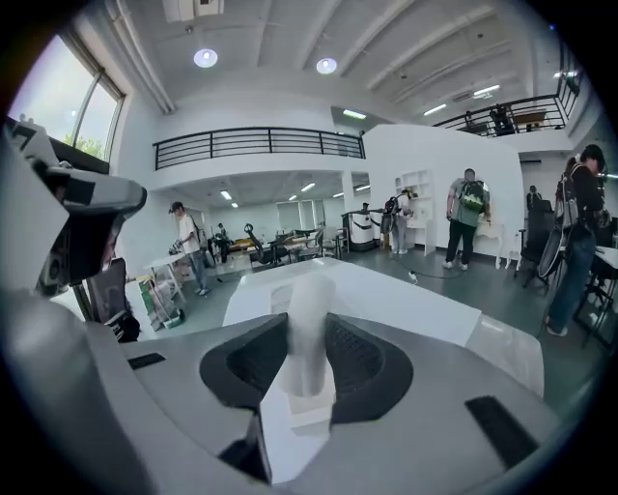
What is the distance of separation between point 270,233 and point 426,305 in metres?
7.982

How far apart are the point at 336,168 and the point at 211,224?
6632 millimetres

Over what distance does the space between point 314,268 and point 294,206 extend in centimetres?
743.0

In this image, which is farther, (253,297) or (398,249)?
(398,249)

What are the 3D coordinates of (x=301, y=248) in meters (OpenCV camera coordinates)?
(-0.152, 0.083, 3.082)

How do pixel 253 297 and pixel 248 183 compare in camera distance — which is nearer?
pixel 253 297

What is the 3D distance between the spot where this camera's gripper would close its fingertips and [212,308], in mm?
2407

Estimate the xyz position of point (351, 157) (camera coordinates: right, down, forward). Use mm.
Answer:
(1337, -2794, 4137)

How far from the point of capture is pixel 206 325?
4.821ft

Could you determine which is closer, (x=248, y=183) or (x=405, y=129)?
(x=405, y=129)

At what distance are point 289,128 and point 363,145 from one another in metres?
2.502

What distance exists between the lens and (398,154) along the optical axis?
315.1 centimetres

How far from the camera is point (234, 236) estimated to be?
7.369 m

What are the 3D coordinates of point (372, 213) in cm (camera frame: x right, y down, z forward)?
(176.1, -88.6, 382.4)

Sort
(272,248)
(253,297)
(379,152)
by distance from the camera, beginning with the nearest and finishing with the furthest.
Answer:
(253,297), (272,248), (379,152)

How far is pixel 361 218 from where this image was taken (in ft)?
11.683

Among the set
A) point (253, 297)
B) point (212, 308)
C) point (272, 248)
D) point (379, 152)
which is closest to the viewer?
point (253, 297)

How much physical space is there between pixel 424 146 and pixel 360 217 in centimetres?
235.6

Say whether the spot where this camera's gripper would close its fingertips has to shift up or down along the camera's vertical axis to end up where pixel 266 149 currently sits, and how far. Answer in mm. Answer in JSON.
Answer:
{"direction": "up", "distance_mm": 2601}

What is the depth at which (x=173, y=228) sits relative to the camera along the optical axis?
3545 millimetres

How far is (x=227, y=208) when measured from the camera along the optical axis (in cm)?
690.4

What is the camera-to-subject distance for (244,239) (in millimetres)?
7503

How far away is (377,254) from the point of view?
127.95 inches

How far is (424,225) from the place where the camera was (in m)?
2.753

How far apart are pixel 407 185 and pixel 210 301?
16.021ft

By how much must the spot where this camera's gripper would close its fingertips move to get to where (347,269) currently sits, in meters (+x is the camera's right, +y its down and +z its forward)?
(0.222, 0.083, 0.692)

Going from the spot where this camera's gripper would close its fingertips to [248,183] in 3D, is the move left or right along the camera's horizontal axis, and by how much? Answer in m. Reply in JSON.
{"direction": "left", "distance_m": 1.990}
